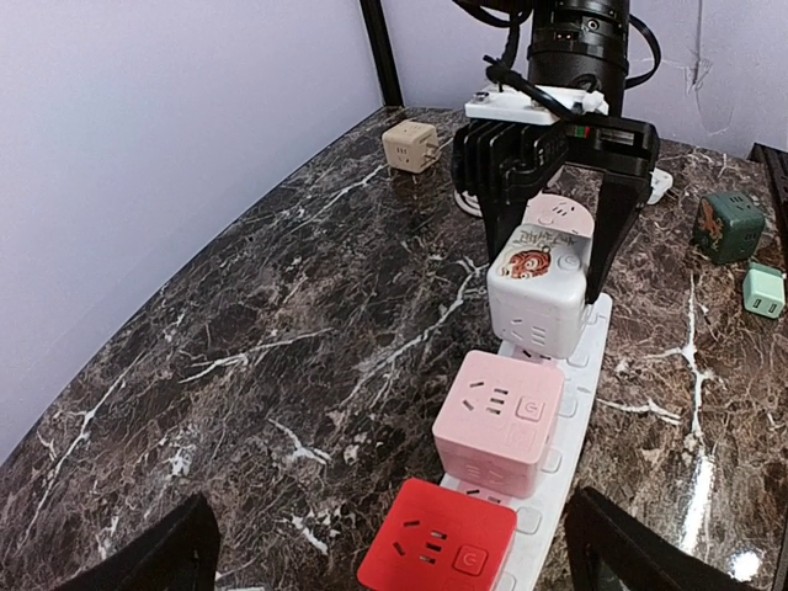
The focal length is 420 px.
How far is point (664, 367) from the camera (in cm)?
28.9
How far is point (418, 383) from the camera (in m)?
0.338
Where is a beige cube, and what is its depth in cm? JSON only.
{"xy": [411, 140], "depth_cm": 53.8}
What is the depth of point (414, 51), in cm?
76.4
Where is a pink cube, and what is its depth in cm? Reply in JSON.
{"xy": [494, 427], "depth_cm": 20.3}
